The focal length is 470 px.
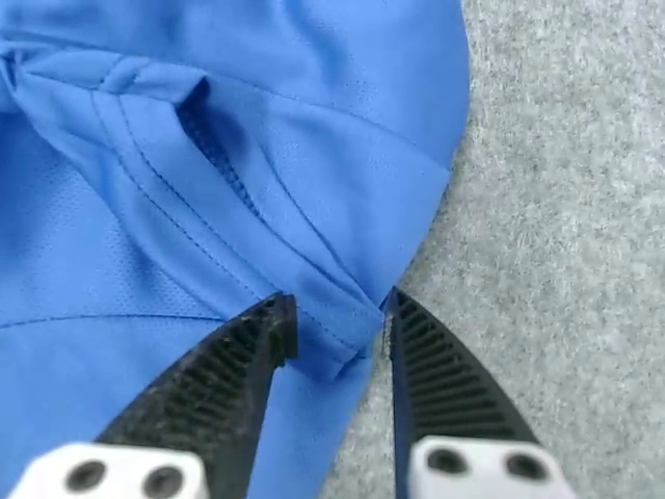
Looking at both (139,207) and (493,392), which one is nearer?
(493,392)

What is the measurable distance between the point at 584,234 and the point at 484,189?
41 mm

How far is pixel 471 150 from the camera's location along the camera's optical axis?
0.166m

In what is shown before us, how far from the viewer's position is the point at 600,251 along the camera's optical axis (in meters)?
0.170

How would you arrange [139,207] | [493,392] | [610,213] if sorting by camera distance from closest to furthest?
[493,392]
[139,207]
[610,213]

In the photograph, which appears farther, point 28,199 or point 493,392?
point 28,199

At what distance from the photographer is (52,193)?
0.461 ft

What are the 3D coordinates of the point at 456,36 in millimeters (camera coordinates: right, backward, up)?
(41, -151, 65)

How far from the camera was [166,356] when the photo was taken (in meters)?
0.138

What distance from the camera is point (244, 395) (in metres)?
0.095

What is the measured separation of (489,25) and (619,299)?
0.358 feet

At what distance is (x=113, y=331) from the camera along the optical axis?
0.137 meters

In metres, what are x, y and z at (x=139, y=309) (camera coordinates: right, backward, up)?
(-0.054, -0.138, -0.019)

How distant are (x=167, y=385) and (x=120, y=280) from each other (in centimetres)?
5.6

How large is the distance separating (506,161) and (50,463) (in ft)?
0.512

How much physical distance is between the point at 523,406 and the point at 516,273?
0.045 m

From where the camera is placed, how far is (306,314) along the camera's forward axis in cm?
13.8

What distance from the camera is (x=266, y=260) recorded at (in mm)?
137

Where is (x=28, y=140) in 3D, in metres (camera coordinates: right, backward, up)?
(-0.088, -0.140, 0.030)

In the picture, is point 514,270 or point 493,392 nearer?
point 493,392

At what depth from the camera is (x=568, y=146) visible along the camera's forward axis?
172 mm

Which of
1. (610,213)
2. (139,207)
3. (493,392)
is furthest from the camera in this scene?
(610,213)

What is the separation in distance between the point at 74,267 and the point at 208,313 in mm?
41
